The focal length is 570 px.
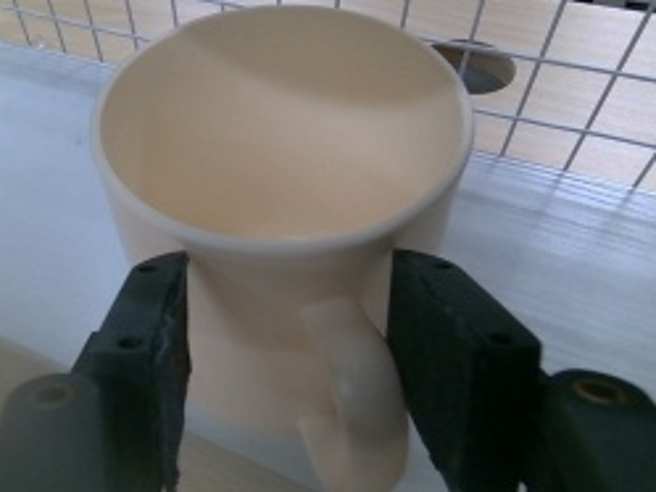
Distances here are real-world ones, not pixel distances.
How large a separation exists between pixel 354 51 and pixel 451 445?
13.4cm

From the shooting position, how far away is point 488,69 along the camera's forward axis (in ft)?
1.048

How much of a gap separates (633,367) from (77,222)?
0.660 feet

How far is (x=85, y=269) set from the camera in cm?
20.4

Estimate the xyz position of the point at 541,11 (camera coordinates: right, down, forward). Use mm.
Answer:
(122, -136, 359)

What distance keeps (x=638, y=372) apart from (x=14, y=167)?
0.249 metres

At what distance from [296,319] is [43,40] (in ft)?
0.959

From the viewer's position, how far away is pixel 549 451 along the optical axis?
2.86 inches

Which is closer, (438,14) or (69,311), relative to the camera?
(69,311)

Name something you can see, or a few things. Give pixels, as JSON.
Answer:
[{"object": "beige mug", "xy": [288, 146]}]

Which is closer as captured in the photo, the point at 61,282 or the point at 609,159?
the point at 61,282

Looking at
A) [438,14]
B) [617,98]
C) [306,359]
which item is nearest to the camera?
[306,359]

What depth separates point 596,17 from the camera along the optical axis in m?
0.354

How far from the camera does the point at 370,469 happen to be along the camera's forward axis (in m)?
0.097

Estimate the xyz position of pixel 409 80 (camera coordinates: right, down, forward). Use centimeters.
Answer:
(2.3, -4.9, 17.6)

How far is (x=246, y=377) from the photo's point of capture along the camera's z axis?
0.467 feet

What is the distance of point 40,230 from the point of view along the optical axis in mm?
215

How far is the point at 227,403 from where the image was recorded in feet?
0.526
